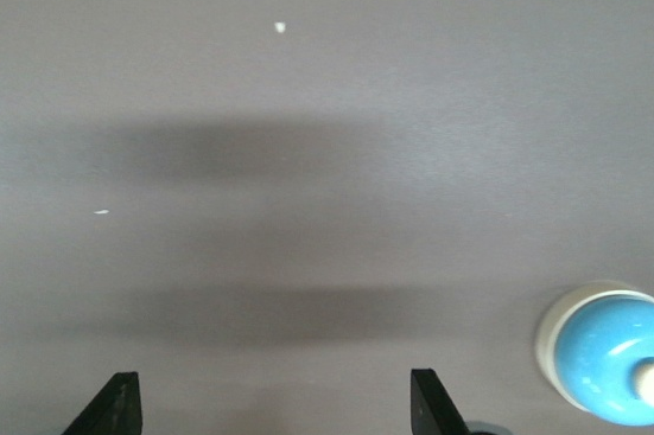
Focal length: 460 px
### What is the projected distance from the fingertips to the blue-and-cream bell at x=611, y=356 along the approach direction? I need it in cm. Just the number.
3.2

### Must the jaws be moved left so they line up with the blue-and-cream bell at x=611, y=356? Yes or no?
no

